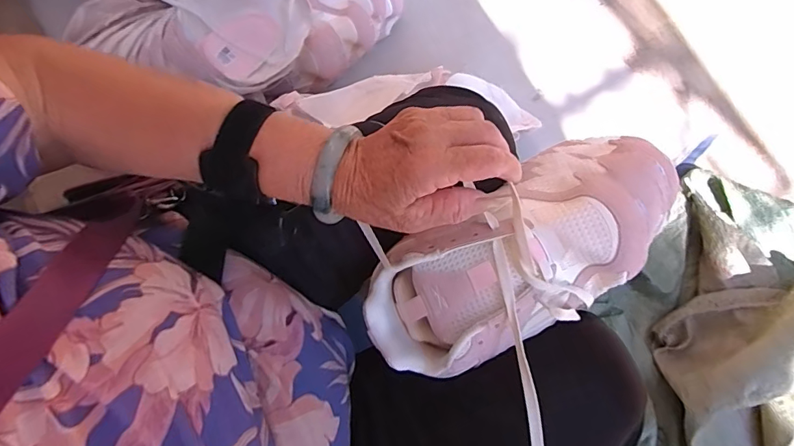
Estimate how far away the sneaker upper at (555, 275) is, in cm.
35.0
